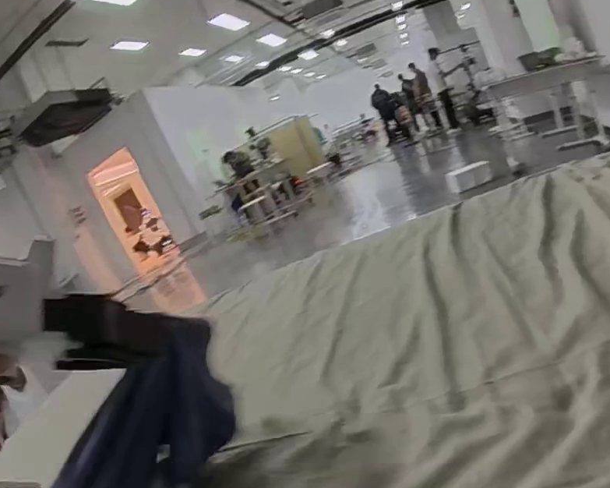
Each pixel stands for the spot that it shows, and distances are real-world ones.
Distance, the spot at x=151, y=212 to the spot at x=359, y=72? Spell it out.
Four hundred forty-four centimetres.
Distance, the spot at x=422, y=119 to the spot at x=125, y=110? Spell it out.
Five hundred seven centimetres.
Distance, the spot at x=584, y=408 to the spot at x=517, y=305? Spell it out.
Twenty-one centimetres.
Looking at this photo, what's the depth of the spot at x=125, y=110? Spell it out.
Seven hundred thirty centimetres.
How much distance separates the camera from the spot at x=354, y=49? Spell it out.
Seven hundred seventy-five centimetres.
Is the spot at x=517, y=305 in excess of 100 centimetres from the lens? Write 1 for yes and 0 for no.
0
Which is nearer in depth, the spot at x=422, y=119 or the spot at x=584, y=408?
The spot at x=584, y=408.
Work out how far the spot at x=151, y=212 is from the camera's viewpoint. Spell it out.
Seven hundred seventy-six centimetres.
